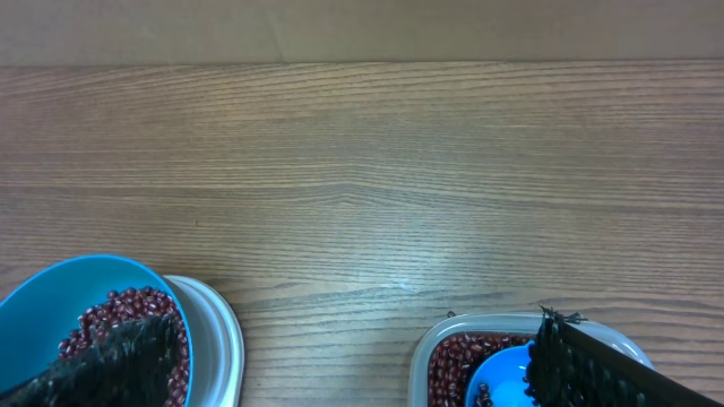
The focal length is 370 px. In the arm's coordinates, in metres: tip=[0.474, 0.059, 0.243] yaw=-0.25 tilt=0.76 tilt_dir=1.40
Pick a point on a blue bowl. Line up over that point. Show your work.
Blue bowl: pixel (69, 287)
Going straight down, the gripper lands at: (379, 329)
Gap right in the picture: about -0.241 m
Gap up in the picture: about 0.027 m
Picture right, in the arm's axes = (cos(yaw), sin(yaw)) = (cos(-0.25), sin(-0.25)) = (0.969, -0.247)
Picture up, in the arm's axes = (-sin(yaw), cos(yaw)) = (0.247, 0.969)
Move = gap right * picture right + gap up * picture up = -0.241 * (0.969, -0.247) + 0.027 * (0.247, 0.969) = (-0.227, 0.086) m
Target = tip + move = (0.474, 0.059) + (-0.227, 0.086) = (0.247, 0.145) m
Length of the move = sqrt((-0.227)^2 + 0.086^2) = 0.243 m
Lined up before the move (within 0.02 m)? 0.243 >= 0.02, so no
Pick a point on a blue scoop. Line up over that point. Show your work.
Blue scoop: pixel (501, 372)
Going straight down, the gripper lands at: (379, 329)
Gap right in the picture: about 0.088 m
Gap up in the picture: about -0.028 m
Picture right, in the arm's axes = (cos(yaw), sin(yaw)) = (cos(-0.25), sin(-0.25)) = (0.969, -0.247)
Picture up, in the arm's axes = (-sin(yaw), cos(yaw)) = (0.247, 0.969)
Move = gap right * picture right + gap up * picture up = 0.088 * (0.969, -0.247) + (-0.028) * (0.247, 0.969) = (0.078, -0.049) m
Target = tip + move = (0.474, 0.059) + (0.078, -0.049) = (0.552, 0.010) m
Length of the move = sqrt(0.078^2 + (-0.049)^2) = 0.092 m
Lined up before the move (within 0.02 m)? 0.092 >= 0.02, so no
